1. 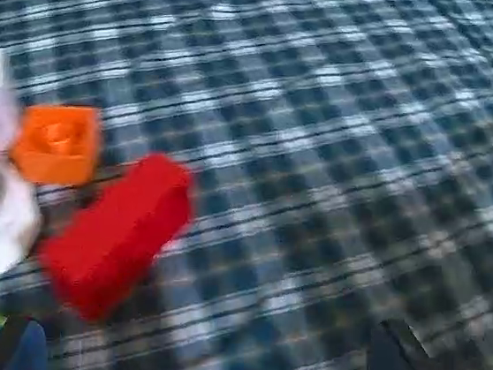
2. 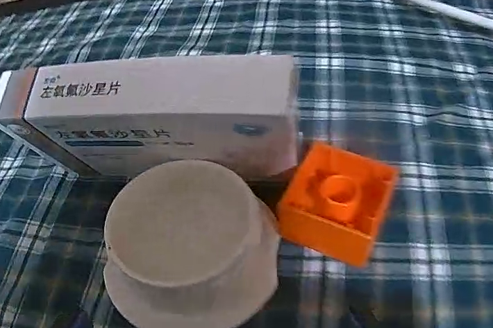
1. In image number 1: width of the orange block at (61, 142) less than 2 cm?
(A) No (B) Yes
A
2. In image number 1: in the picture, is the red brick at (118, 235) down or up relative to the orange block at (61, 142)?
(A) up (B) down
B
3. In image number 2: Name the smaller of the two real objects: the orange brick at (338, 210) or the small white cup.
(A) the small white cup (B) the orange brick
B
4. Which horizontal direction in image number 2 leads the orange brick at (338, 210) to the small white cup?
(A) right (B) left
B
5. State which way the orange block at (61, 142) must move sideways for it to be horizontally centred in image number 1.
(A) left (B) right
B
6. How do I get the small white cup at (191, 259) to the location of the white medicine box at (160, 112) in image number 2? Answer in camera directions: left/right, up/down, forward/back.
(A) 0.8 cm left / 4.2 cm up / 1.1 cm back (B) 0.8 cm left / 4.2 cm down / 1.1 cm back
A
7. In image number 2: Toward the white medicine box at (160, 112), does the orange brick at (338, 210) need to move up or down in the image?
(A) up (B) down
A
